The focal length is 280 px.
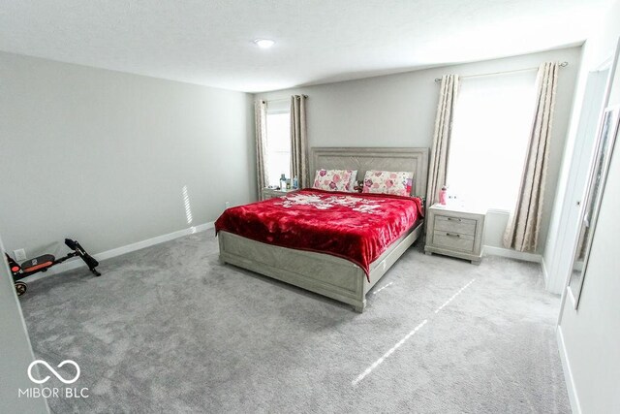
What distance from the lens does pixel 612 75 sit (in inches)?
71.8

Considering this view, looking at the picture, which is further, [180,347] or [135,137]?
[135,137]

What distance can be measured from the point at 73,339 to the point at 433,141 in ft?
14.1

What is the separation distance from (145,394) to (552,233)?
3915 mm

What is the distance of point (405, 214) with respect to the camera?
3.30m

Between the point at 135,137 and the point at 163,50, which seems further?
the point at 135,137

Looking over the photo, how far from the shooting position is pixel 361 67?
11.9 feet

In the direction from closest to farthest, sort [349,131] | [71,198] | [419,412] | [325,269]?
1. [419,412]
2. [325,269]
3. [71,198]
4. [349,131]

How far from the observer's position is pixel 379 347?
2.07 m

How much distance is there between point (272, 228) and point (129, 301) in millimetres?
1533

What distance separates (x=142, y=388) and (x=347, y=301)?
161 cm

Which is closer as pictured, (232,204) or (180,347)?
(180,347)

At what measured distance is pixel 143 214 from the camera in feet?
13.4

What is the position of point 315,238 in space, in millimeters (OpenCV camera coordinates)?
(50, 301, 2668)

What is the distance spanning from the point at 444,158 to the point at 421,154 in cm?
31

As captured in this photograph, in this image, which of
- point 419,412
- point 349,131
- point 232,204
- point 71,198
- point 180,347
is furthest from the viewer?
point 232,204

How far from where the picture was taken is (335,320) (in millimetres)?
2395

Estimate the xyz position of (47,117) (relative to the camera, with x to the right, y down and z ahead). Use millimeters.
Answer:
(-2896, -985, 3129)

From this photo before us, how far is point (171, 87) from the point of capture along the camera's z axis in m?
4.21

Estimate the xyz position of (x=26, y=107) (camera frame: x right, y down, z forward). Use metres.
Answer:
(-2.98, -1.05, 2.98)

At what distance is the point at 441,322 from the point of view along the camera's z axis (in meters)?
2.35

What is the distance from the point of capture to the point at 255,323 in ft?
7.78

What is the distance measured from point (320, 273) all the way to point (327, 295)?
21 centimetres
